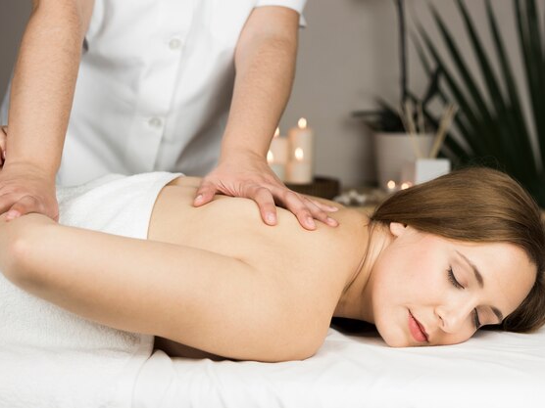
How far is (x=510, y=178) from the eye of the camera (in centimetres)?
165

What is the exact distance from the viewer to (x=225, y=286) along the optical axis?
125cm

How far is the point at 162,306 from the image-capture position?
1193 mm

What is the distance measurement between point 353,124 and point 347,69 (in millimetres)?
283

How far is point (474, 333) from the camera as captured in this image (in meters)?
1.61

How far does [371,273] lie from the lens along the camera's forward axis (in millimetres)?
1612

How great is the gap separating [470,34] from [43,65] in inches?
86.3

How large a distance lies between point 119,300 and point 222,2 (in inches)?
42.1

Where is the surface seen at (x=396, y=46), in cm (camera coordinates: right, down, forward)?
(63, -81, 392)

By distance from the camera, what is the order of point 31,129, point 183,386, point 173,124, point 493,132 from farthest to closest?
point 493,132, point 173,124, point 31,129, point 183,386

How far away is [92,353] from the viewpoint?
1284 mm

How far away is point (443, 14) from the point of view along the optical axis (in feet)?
12.9

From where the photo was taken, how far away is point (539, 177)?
338cm

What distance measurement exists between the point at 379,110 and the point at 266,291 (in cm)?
273

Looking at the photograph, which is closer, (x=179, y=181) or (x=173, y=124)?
(x=179, y=181)

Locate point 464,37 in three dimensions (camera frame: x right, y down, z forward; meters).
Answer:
(0.99, -0.86, 3.96)

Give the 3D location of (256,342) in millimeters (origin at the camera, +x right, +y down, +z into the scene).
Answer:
(-27, 233, 1283)

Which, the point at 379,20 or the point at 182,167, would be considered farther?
the point at 379,20

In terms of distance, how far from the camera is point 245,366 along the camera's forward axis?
128 cm

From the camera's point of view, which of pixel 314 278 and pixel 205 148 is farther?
pixel 205 148

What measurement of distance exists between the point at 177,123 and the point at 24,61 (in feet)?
1.89

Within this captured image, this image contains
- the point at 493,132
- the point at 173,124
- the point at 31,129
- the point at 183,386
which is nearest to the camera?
the point at 183,386

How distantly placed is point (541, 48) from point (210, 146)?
1.78 meters
